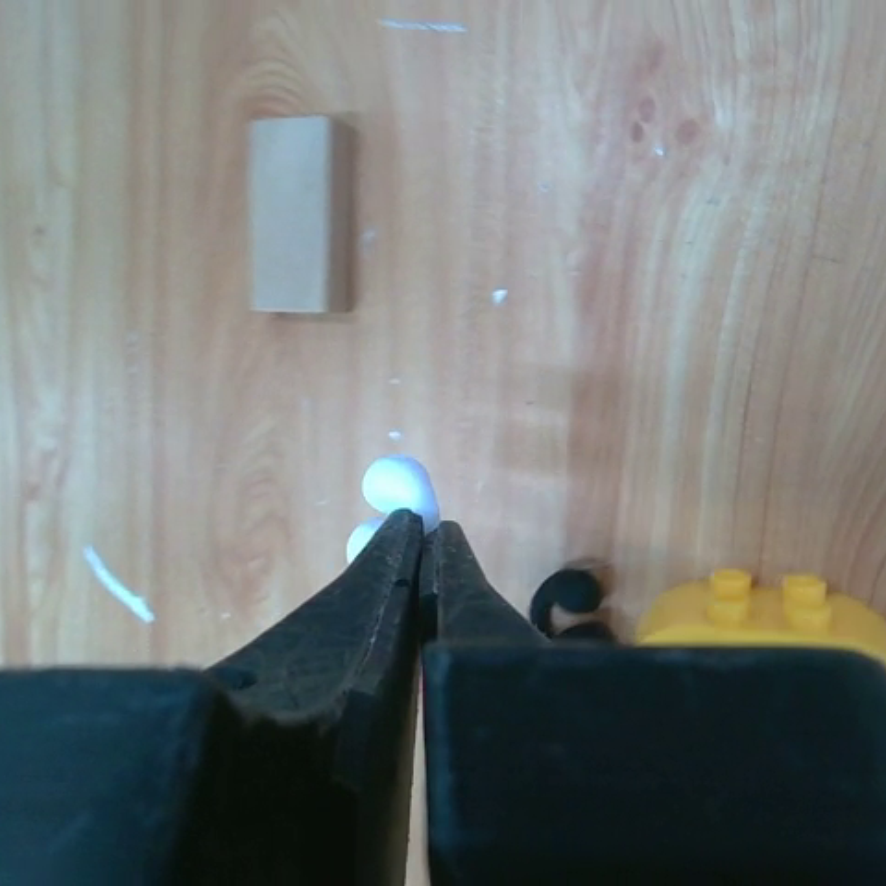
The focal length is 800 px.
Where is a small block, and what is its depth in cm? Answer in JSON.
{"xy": [303, 176], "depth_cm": 20.4}
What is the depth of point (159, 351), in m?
0.243
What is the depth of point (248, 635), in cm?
24.6
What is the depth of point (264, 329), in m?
0.228
